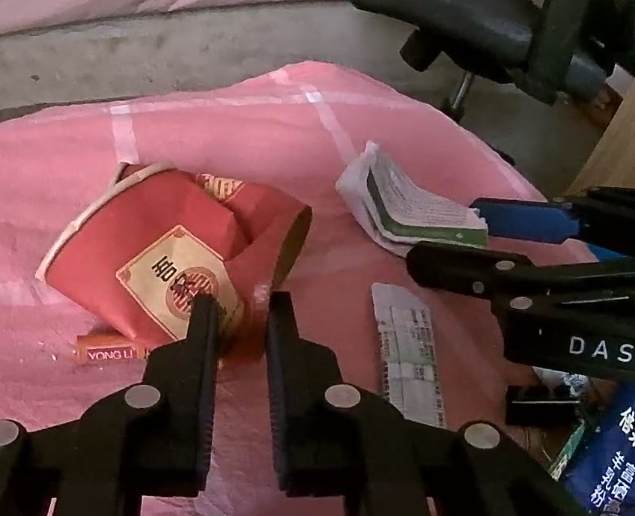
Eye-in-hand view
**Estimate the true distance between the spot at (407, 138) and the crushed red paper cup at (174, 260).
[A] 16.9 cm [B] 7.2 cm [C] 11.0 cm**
A

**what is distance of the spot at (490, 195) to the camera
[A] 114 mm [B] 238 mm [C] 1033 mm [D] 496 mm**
B

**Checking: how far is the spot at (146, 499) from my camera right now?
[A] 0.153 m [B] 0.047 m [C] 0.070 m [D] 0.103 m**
D

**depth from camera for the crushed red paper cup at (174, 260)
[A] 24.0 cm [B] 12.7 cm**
B

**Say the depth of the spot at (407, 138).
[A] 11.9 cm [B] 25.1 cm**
B

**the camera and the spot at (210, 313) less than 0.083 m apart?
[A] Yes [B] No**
B

